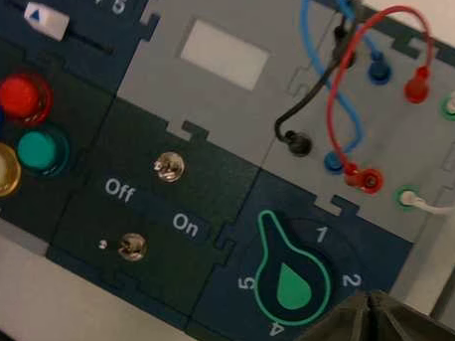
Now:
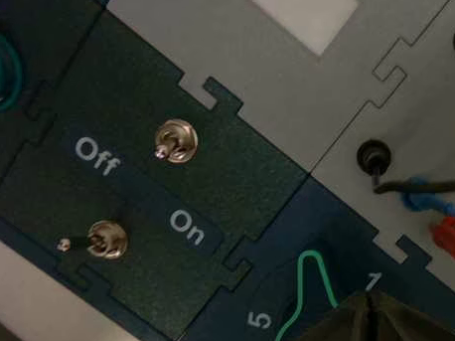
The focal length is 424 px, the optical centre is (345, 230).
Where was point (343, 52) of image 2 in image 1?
[265, 84]
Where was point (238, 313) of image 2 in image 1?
[231, 281]
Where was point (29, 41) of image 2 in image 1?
[71, 126]
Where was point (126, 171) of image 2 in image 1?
[140, 195]
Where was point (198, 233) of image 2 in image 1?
[193, 227]
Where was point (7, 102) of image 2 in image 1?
[60, 168]
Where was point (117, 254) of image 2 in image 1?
[140, 256]
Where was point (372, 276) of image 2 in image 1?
[320, 230]
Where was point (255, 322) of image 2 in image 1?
[244, 285]
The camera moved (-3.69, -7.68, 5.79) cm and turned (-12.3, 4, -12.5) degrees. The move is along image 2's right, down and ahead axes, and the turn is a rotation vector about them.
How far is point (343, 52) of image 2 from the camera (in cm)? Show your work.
In image 1: (265, 84)
Lens distortion: small
With the camera's turn undone = (265, 84) rotated by (12.3, -4, 12.5) degrees = (272, -50)
Shift in y = -50 - 52 = -102 px
Pixels from centre = -50 - 230 = -280 px
Depth = (focal length * move down - pixels from centre * move ahead) / shift = (424 * (-7.68) - (-280) * 5.79) / (-102) = (-3256.32 - (-1621.2)) / (-102) = -1635.12 / (-102) = 16.0 cm
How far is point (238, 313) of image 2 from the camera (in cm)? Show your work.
In image 1: (231, 281)
Lens distortion: small
With the camera's turn undone = (231, 281) rotated by (12.3, -4, 12.5) degrees = (200, 161)
Shift in y = 161 - 313 = -152 px
Pixels from centre = 161 - 230 = -69 px
Depth = (focal length * move down - pixels from centre * move ahead) / shift = (424 * (-7.68) - (-69) * 5.79) / (-152) = (-3256.32 - (-399.51)) / (-152) = -2856.81 / (-152) = 18.8 cm
